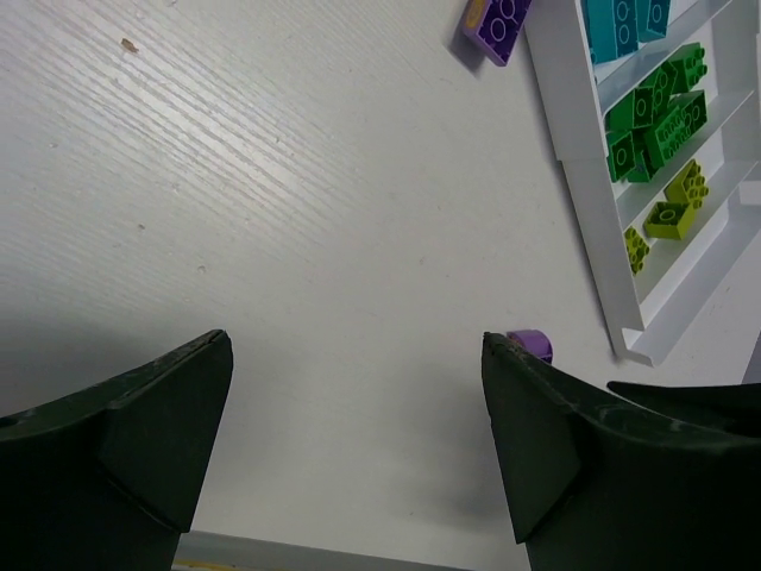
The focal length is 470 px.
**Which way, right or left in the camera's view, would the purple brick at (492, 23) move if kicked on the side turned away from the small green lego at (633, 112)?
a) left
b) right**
b

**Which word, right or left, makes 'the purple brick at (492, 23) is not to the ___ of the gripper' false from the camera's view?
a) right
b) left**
a

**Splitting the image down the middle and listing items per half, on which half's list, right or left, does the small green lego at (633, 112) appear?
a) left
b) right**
b

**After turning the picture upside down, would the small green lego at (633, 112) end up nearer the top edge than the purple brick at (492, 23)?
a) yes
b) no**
a

